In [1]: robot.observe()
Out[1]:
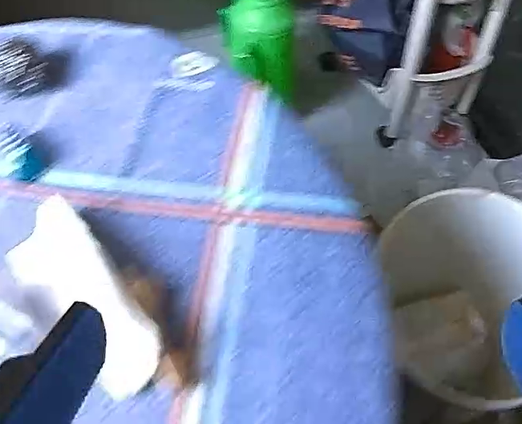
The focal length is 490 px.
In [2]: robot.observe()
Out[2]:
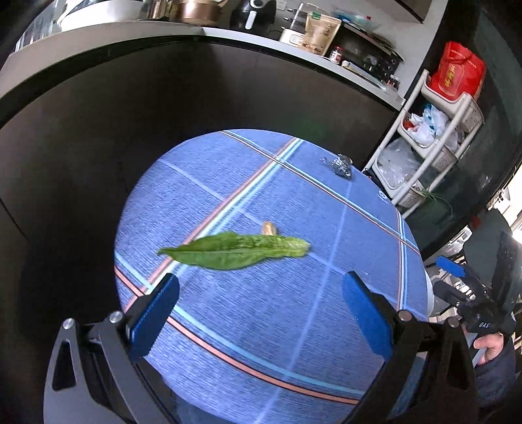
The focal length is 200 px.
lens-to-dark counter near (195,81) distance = 33.4 in
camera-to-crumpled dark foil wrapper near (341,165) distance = 16.2 in
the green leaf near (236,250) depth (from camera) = 9.3 in
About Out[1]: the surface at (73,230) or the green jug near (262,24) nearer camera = the surface at (73,230)
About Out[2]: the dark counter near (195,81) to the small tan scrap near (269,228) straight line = 39.6 in
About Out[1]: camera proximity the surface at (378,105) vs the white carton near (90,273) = the white carton near (90,273)
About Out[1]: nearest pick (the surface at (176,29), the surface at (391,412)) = the surface at (391,412)
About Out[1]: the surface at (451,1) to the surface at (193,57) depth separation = 15.6 in
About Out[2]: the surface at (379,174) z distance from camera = 39.1 in
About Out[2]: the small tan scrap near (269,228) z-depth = 10.3 in
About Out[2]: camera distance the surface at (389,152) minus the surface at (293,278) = 28.1 in
